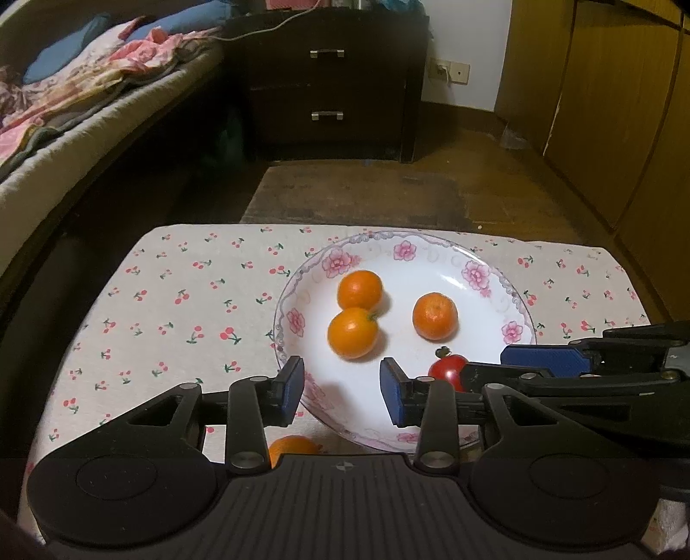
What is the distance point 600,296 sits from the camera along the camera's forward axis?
0.879 ft

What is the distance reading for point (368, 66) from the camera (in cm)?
74.3

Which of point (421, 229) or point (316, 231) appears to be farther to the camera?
point (421, 229)

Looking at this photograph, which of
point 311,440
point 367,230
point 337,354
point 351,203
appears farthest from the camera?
point 351,203

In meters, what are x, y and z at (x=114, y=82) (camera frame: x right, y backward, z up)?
(-0.335, -0.302, 0.304)

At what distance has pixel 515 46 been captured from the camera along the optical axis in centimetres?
85.0

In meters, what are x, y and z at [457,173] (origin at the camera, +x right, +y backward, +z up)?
(0.370, -0.962, 0.385)

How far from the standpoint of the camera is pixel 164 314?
0.25m

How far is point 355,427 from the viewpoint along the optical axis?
0.561 ft

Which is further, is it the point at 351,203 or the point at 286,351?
the point at 351,203

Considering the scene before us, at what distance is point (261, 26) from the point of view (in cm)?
62.3

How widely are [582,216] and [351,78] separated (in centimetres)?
78.2

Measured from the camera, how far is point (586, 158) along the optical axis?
674 mm

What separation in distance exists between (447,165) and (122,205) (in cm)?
96.8

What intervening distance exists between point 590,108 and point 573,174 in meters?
0.22

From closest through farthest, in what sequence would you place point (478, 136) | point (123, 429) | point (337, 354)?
point (123, 429) → point (337, 354) → point (478, 136)

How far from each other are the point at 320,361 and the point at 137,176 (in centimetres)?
41.0

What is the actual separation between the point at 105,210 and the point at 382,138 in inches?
32.57

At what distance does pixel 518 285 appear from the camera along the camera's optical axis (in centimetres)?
27.8

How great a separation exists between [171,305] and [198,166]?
1.648ft

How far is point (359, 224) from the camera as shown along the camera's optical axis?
0.36m

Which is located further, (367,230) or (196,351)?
(367,230)

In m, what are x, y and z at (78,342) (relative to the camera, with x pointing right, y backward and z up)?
(-0.247, -0.220, -0.048)
